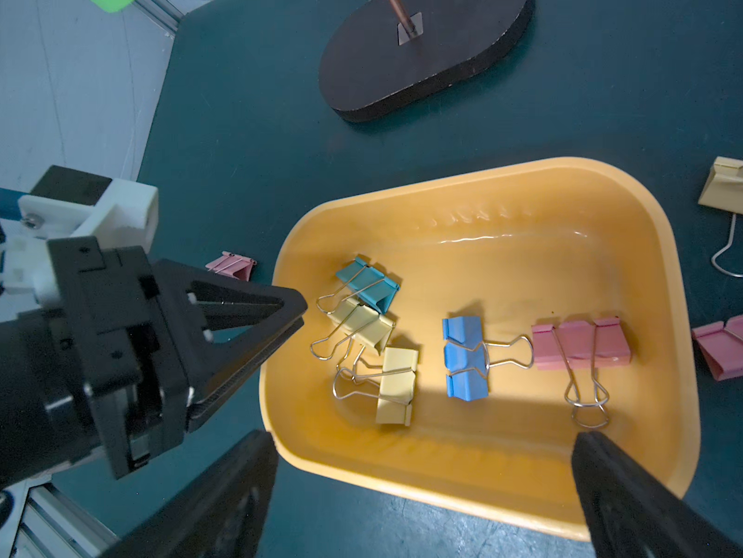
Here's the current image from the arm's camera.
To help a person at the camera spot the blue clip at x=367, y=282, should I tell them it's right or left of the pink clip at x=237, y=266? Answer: right
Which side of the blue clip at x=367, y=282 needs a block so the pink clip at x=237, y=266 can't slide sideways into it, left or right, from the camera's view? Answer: left
